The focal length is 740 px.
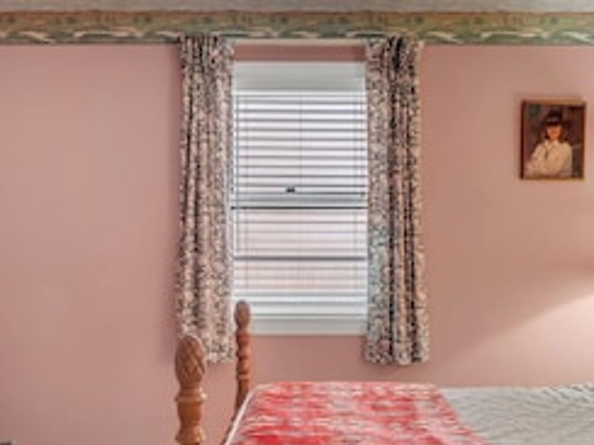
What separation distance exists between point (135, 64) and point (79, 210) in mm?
821

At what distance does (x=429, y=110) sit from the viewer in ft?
12.7

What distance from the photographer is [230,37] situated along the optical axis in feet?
12.7

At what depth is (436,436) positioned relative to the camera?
2056mm

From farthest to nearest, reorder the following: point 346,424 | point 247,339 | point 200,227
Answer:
point 200,227 > point 247,339 > point 346,424

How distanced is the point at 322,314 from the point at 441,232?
76cm

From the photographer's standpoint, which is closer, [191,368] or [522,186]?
[191,368]

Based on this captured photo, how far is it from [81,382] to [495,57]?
2769 millimetres

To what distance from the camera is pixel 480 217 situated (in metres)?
3.87

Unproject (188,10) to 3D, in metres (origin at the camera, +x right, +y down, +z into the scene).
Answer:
(-0.56, -1.10, 3.90)

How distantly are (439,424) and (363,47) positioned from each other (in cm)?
227

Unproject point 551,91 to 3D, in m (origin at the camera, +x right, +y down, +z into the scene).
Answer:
(1.35, -0.69, 3.89)

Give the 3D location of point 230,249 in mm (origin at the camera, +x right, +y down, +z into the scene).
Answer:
(-346, 142, 3860)

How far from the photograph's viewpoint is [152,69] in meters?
3.92

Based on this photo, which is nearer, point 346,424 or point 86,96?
point 346,424

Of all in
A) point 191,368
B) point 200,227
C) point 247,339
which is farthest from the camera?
point 200,227

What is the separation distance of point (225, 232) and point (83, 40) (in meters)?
1.26

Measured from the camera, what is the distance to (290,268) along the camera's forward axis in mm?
3958

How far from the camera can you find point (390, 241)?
3.77 m

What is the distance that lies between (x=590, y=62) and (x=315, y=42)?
1465mm

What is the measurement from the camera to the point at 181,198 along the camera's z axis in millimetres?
3838

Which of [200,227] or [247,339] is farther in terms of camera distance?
[200,227]

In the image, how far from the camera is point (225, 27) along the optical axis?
3910 millimetres
